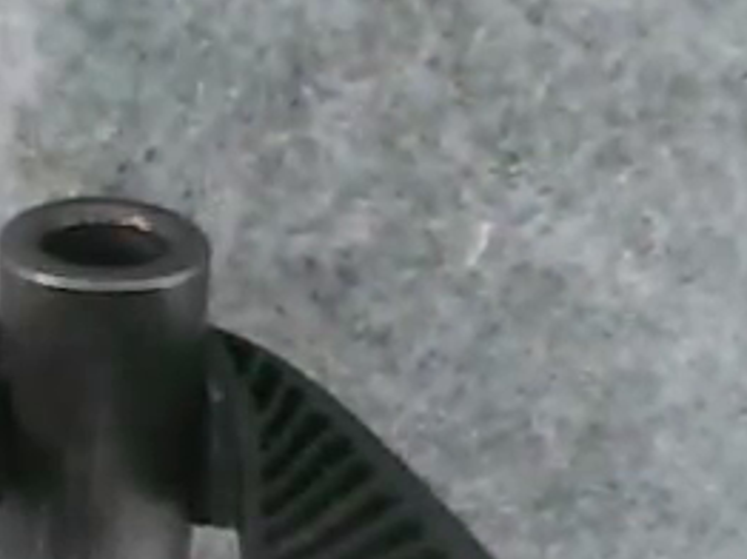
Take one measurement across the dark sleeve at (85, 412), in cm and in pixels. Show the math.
True size ≈ 1.9 cm
Opposite edges: (0, 414), (211, 411)
Size in pixels = √((211 - 0)² + (414 - 411)²) = 211 px
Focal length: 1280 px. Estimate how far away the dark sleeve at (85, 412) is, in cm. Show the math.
Distance from the camera = focal length · true size / size in pixels = 1280 · 1.9 / 211 = 11.5 cm
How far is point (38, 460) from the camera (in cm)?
11.4
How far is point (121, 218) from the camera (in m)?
0.12
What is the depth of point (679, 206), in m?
0.14
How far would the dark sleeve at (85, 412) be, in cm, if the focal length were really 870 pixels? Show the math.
Distance from the camera = focal length · true size / size in pixels = 870 · 1.9 / 211 = 7.8 cm
